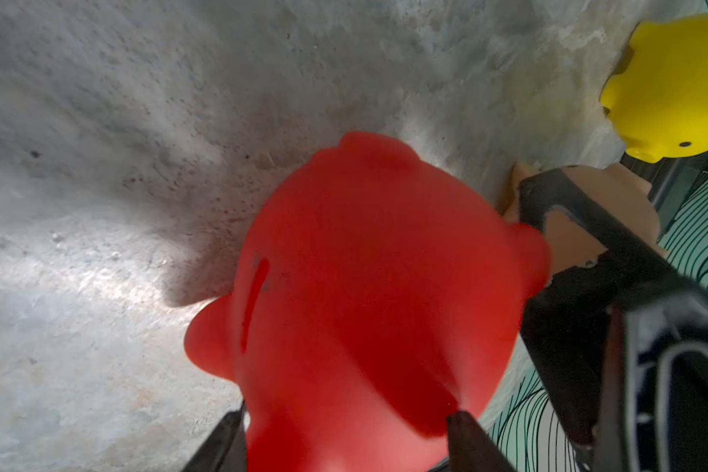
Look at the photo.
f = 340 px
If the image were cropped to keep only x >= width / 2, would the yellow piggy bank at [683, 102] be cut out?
no

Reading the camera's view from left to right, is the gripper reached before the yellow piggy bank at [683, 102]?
yes

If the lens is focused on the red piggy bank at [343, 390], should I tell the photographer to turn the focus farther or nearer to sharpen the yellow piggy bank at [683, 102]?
farther

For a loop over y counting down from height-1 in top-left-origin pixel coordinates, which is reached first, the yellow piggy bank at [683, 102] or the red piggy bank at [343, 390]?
the red piggy bank

